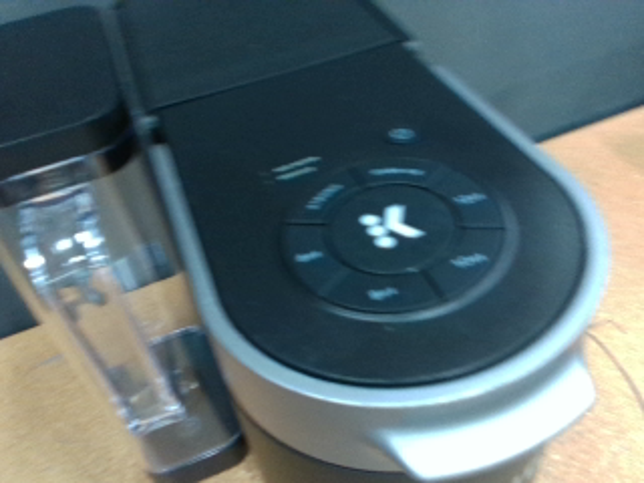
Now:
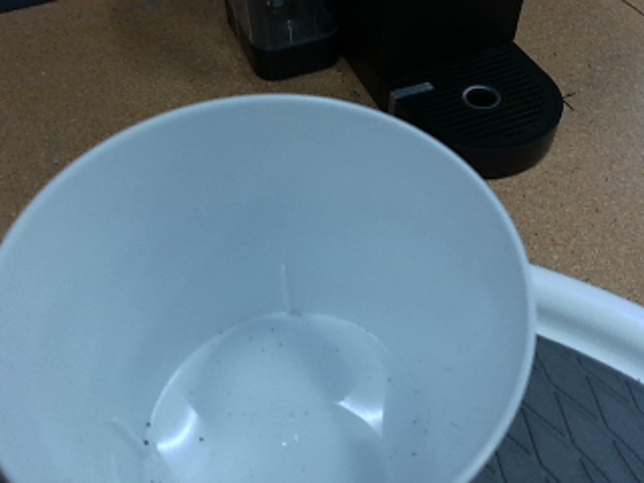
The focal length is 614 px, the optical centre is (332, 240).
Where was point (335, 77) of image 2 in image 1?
[244, 478]
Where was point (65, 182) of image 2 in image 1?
out of view
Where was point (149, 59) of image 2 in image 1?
[39, 455]
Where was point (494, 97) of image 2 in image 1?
out of view
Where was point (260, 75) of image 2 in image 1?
out of view
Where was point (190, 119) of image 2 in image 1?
out of view
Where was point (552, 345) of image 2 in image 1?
out of view
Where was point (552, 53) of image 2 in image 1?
hidden
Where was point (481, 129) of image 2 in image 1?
out of view
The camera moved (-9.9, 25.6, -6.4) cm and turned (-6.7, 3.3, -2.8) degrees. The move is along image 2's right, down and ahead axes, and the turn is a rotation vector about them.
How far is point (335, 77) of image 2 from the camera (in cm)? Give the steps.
In image 1: (244, 478)
Lens distortion: small
Without the rotation = (244, 478) rotated by (6.7, -3.3, 2.8) degrees = (202, 395)
Parallax in y = 395 - 77 = 318 px
Pixels from centre = 395 - 240 = 155 px
Depth = (focal length × move down - pixels from centre × move ahead) / parallax = (614 × 25.6 - 155 × (-6.4)) / 318 = (15718.4 - (-992)) / 318 = 16710.4 / 318 = 52.5 cm
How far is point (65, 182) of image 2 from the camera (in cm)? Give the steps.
In image 1: out of view, so can't triangulate
Depth ≈ 9.1 cm
